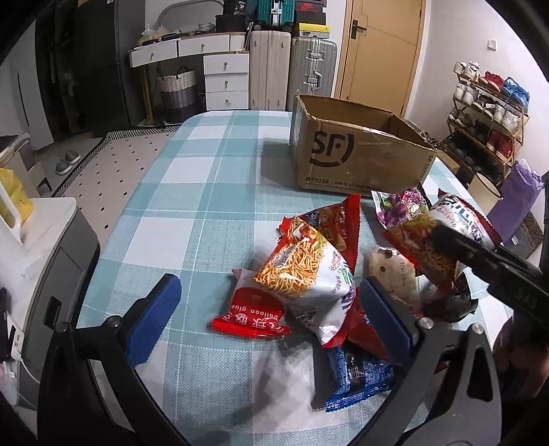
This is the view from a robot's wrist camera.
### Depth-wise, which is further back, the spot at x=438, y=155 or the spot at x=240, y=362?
spot at x=438, y=155

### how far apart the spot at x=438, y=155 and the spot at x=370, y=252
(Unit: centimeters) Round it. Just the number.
154

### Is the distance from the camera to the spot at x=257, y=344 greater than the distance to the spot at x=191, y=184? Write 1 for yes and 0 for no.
0

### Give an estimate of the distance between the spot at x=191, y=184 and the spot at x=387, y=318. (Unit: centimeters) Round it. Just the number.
29

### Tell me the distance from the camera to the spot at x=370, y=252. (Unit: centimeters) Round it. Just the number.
22

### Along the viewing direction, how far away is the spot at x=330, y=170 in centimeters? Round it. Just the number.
27

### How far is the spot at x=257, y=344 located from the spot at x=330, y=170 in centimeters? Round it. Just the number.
22

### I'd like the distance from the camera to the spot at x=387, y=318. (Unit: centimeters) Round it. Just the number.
8

